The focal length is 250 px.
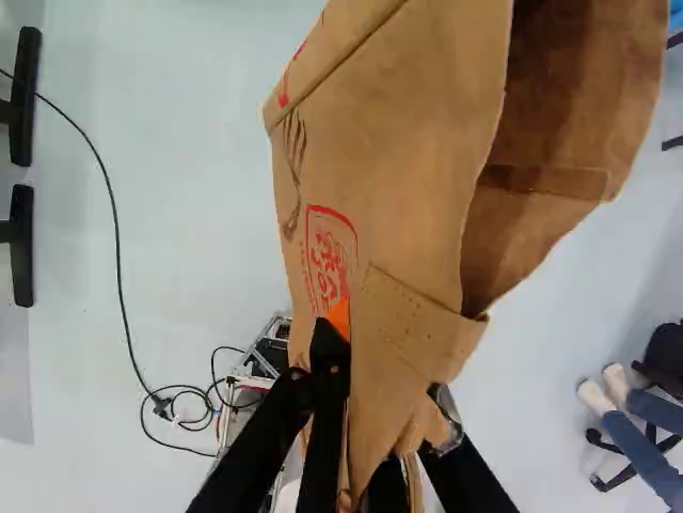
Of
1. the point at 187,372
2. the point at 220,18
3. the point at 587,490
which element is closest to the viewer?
the point at 220,18

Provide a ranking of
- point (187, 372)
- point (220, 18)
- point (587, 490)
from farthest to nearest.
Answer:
point (587, 490), point (187, 372), point (220, 18)

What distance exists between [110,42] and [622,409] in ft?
9.871

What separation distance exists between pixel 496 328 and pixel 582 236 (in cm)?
59.7

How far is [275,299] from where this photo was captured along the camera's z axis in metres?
1.281

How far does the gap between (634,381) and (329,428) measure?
81.95 inches

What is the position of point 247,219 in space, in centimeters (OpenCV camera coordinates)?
(-49.1, -22.0, 121.2)

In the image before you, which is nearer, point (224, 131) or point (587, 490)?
point (224, 131)

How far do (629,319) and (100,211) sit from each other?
2.696 metres

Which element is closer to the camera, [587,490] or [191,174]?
[191,174]

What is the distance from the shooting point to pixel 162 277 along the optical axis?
1258 mm

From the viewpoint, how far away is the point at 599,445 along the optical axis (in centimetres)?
135.6

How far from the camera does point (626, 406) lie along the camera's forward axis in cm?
127.2

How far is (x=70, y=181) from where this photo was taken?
45.50 inches

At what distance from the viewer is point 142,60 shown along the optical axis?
1.072 metres

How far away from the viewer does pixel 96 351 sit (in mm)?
1311

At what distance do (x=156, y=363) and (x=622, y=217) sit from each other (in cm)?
245.5

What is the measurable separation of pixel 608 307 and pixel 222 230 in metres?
1.980

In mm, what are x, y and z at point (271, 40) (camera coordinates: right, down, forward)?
(-331, -945, 1058)

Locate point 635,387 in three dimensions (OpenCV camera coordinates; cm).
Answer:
(154.8, 65.9, 133.3)

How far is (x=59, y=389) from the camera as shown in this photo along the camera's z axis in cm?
134.7

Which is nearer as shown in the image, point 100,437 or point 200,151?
point 200,151

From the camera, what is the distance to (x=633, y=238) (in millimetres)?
1222
